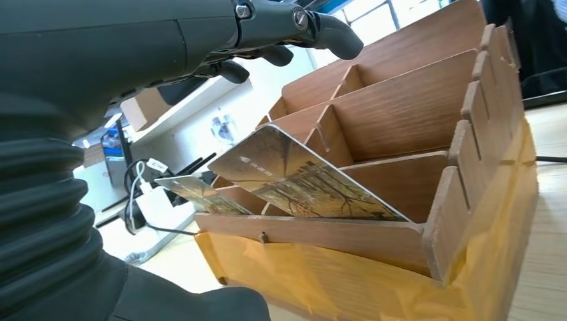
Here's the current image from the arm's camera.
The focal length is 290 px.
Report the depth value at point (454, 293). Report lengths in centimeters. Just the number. 9.1
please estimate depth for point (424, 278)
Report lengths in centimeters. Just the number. 9.5
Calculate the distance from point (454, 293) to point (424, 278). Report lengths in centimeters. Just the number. 0.9
